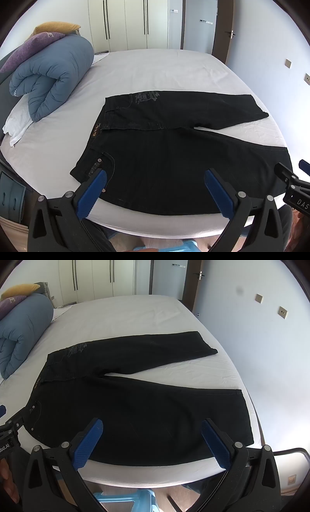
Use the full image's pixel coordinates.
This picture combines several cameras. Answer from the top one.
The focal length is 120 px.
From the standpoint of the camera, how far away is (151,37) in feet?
6.932

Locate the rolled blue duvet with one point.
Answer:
(52, 77)

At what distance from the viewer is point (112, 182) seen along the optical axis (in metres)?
0.250

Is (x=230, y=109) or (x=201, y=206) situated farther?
(x=230, y=109)

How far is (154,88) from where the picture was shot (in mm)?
534

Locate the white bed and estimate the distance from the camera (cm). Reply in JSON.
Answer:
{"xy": [155, 68], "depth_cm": 71.7}

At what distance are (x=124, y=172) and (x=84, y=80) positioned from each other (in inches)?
28.50

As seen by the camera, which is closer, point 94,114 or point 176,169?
point 176,169

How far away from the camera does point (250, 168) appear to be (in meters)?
0.250

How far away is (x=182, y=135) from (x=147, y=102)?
18.6 cm

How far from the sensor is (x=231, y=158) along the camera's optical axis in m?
0.273

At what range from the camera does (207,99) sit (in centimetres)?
44.1

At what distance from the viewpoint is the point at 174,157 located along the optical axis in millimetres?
283

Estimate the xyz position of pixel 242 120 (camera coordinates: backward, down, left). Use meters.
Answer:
(-0.365, -0.052, -0.344)

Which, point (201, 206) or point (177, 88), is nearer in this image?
point (201, 206)

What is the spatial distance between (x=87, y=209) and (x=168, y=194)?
203 mm

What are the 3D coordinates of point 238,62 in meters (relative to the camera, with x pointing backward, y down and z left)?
(-1.785, -1.596, -1.897)

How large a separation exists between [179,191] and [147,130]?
0.186 metres

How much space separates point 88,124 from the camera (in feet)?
1.305
